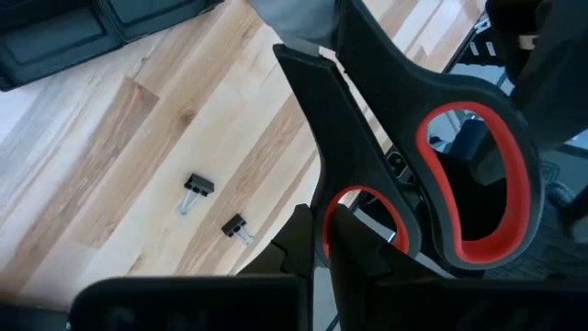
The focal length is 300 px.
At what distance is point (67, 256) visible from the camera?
13.25 inches

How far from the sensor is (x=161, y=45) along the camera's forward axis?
1.038ft

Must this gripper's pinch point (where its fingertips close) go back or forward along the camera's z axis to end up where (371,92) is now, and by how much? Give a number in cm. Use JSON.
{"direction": "back", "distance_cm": 2.4}

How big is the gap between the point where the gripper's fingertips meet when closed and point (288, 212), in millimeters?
376

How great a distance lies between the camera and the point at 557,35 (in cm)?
10.9

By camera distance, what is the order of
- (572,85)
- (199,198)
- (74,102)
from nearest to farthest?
(572,85)
(74,102)
(199,198)

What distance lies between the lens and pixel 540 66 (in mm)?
109

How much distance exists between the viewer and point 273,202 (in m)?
0.459

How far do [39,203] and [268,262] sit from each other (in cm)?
35.7

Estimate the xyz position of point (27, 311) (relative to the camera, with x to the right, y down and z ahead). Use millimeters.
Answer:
(-299, 159, 328)

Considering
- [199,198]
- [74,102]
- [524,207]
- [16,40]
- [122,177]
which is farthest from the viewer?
[199,198]

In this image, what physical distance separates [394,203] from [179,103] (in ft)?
1.013

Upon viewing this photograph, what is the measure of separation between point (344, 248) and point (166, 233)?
0.368 m

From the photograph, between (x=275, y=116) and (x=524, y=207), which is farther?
(x=275, y=116)

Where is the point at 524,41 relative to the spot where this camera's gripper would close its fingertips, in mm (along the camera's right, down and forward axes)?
(113, -87, 50)

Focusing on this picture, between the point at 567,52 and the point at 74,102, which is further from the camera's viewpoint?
the point at 74,102

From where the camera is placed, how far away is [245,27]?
0.354 metres

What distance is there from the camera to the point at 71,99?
292 millimetres

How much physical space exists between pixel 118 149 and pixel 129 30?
0.410ft

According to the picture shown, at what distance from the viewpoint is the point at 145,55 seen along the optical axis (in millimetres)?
312

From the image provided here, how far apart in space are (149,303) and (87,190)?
0.361m

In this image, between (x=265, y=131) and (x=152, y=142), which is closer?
(x=152, y=142)

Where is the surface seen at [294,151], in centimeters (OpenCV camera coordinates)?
(-0.2, -2.6, 44.8)

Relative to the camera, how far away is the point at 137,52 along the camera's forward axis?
0.308m

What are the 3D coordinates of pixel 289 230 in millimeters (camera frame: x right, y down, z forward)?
(-2, 17, 82)

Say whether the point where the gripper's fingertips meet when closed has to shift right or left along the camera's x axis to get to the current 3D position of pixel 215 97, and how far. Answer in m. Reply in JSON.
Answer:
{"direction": "left", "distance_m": 0.109}

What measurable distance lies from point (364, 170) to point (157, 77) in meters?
0.301
